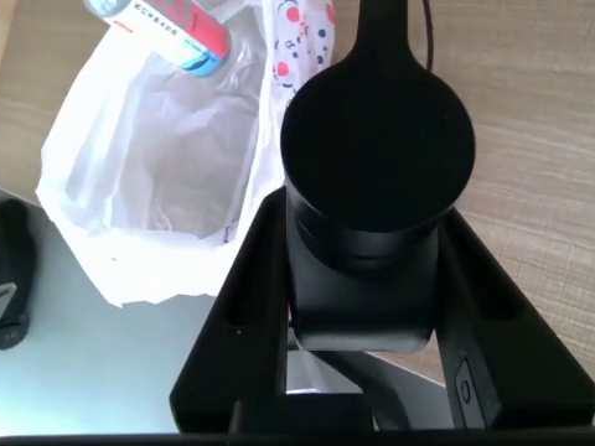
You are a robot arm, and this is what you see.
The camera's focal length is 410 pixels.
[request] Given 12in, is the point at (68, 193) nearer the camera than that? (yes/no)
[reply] No.
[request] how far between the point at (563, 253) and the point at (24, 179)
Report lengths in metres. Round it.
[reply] 0.70m.
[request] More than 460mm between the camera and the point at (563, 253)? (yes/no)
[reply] No.
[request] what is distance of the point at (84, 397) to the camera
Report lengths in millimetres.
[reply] 1618mm.
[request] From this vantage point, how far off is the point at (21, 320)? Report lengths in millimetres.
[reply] 1820mm.
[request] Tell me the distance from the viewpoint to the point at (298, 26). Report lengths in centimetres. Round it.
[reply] 34cm.
